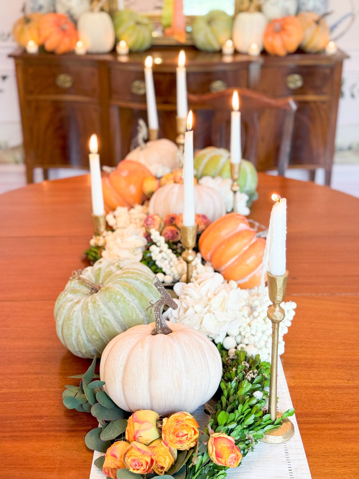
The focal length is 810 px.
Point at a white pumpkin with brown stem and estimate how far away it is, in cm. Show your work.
Position in the image: (161, 365)
Edge pixels: (100, 367), (221, 363)
Span in pixels = √((221 - 100)² + (367 - 363)²) = 121 px
Actual span ≈ 18.5 cm
Distance from the camera = focal length × actual span / span in pixels = 810 × 18.5 / 121 = 123.8 cm
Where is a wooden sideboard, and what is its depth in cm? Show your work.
Position in the image: (120, 101)
Edge pixels: (20, 104), (338, 99)
Span in pixels = √((338 - 20)² + (104 - 99)²) = 318 px
Actual span ≈ 136.5 cm
Distance from the camera = focal length × actual span / span in pixels = 810 × 136.5 / 318 = 347.7 cm
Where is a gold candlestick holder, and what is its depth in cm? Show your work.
Position in the image: (276, 319)
Edge pixels: (276, 276), (277, 443)
Span in pixels = √((277 - 276)² + (443 - 276)²) = 167 px
Actual span ≈ 25.2 cm
Distance from the camera = focal length × actual span / span in pixels = 810 × 25.2 / 167 = 122.2 cm
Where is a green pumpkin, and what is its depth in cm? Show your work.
Position in the image: (103, 305)
Edge pixels: (60, 339), (149, 269)
Span in pixels = √((149 - 60)² + (339 - 269)²) = 113 px
Actual span ≈ 19.6 cm
Distance from the camera = focal length × actual span / span in pixels = 810 × 19.6 / 113 = 140.5 cm
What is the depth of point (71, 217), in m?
2.084
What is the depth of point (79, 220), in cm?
205.8
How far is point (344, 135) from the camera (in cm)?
409.5
